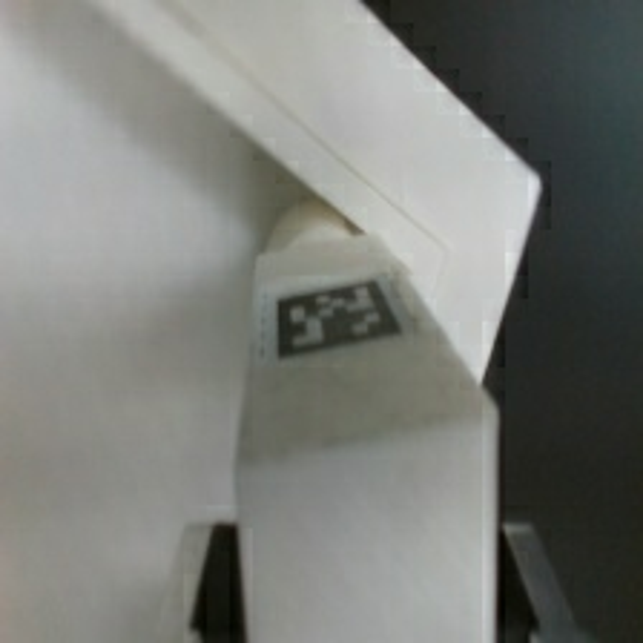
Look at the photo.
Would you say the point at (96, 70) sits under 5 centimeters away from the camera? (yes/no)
No.
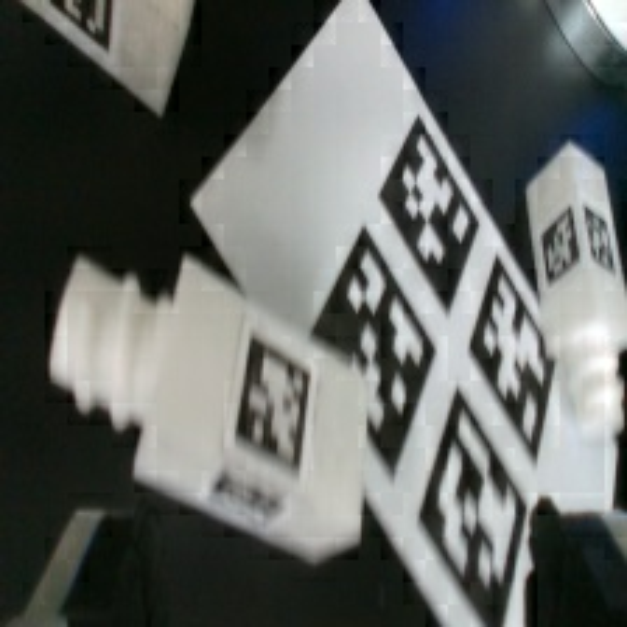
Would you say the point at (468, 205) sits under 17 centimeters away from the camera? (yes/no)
No.
